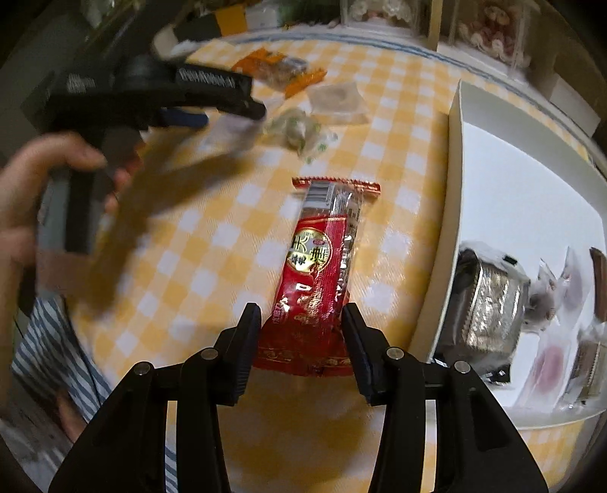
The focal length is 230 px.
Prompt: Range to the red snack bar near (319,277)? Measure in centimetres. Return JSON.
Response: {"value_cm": 12.3}

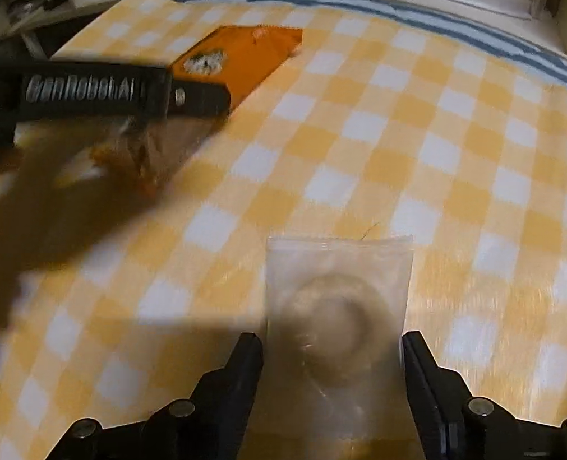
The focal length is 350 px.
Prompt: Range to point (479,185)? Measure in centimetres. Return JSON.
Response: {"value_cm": 13.6}

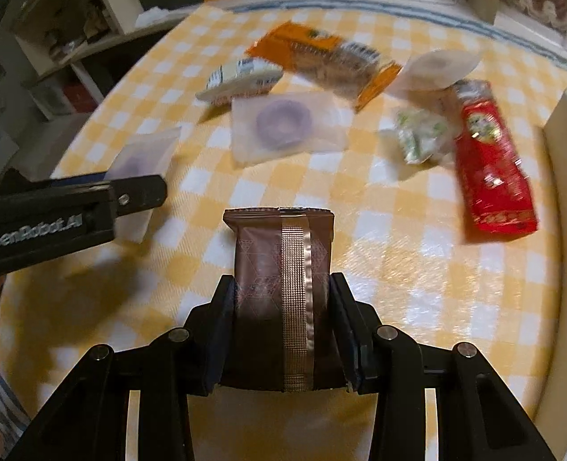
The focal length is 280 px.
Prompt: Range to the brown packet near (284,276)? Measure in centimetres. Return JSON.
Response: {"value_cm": 10.4}

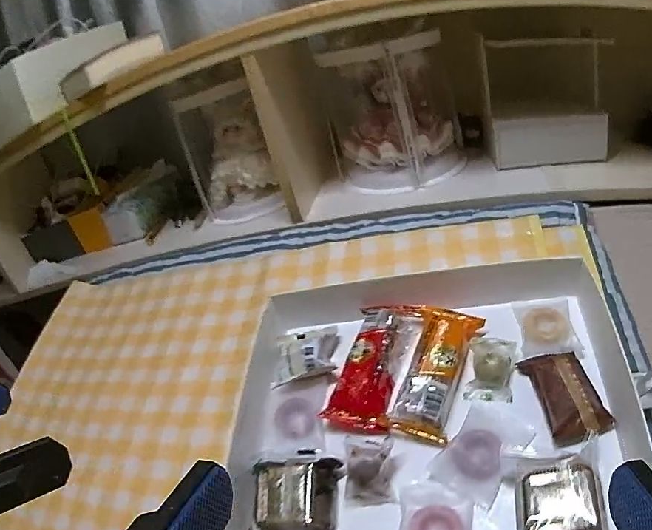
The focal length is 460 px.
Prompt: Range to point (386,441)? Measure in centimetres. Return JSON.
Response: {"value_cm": 32.0}

